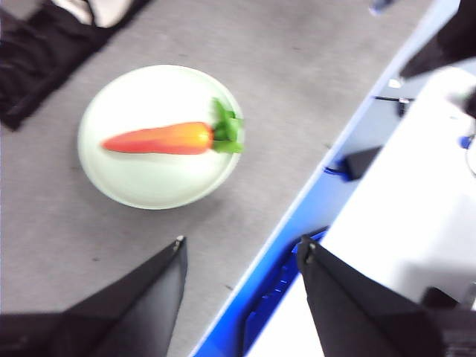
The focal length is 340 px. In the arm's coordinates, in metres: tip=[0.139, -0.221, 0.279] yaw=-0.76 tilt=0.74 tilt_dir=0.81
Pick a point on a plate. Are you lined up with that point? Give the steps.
Plate: at (142, 182)
Going straight down, the gripper lands at: (244, 292)
Error right in the picture ≈ -0.125 m
Error up in the picture ≈ 0.131 m
Picture right, in the arm's axes = (cos(yaw), sin(yaw)) = (cos(-0.76), sin(-0.76)) = (0.725, -0.689)
Picture up, in the arm's axes = (-sin(yaw), cos(yaw)) = (0.689, 0.725)
Move = error right × picture right + error up × picture up = -0.125 × (0.725, -0.689) + 0.131 × (0.689, 0.725) = (0.000, 0.181) m
Target = tip + move = (0.139, -0.221) + (0.000, 0.181) = (0.139, -0.040) m
Length of the move = √(0.000² + 0.181²) = 0.181 m
Lined up (within 0.02 m)? 0.181 ≥ 0.02, so no
